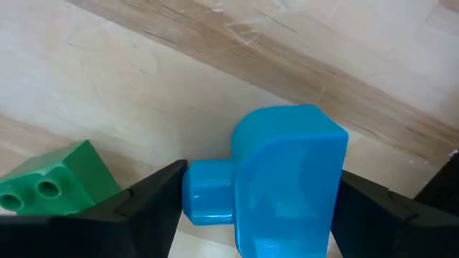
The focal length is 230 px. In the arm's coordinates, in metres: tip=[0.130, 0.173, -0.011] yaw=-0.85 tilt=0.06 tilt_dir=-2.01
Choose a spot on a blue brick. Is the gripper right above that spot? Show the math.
Blue brick: at (287, 187)
Going straight down, the gripper lands at: (252, 170)
Error right in the picture ≈ 0.008 m
Error up in the picture ≈ 0.011 m (measured parallel to the ground, though from here the point appears below the landing spot)
Picture right, in the arm's axes = (cos(yaw), sin(yaw)) = (cos(-0.85), sin(-0.85)) = (0.660, -0.751)
Picture up, in the arm's axes = (-sin(yaw), cos(yaw)) = (0.751, 0.660)
Move = error right * picture right + error up * picture up = 0.008 * (0.660, -0.751) + 0.011 * (0.751, 0.660) = (0.014, 0.001) m
Target = tip + move = (0.130, 0.173) + (0.014, 0.001) = (0.144, 0.174) m
Length of the move = sqrt(0.014^2 + 0.001^2) = 0.014 m
Lined up (within 0.02 m)? 0.014 < 0.02, so yes
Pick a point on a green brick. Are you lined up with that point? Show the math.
Green brick: at (49, 182)
Going straight down, the gripper lands at: (252, 170)
Error right in the picture ≈ -0.078 m
Error up in the picture ≈ 0.008 m (measured parallel to the ground, though from here the point appears below the landing spot)
Picture right, in the arm's axes = (cos(yaw), sin(yaw)) = (cos(-0.85), sin(-0.85)) = (0.660, -0.751)
Picture up, in the arm's axes = (-sin(yaw), cos(yaw)) = (0.751, 0.660)
Move = error right * picture right + error up * picture up = -0.078 * (0.660, -0.751) + 0.008 * (0.751, 0.660) = (-0.045, 0.064) m
Target = tip + move = (0.130, 0.173) + (-0.045, 0.064) = (0.085, 0.237) m
Length of the move = sqrt((-0.045)^2 + 0.064^2) = 0.078 m
Lined up (within 0.02 m)? 0.078 >= 0.02, so no
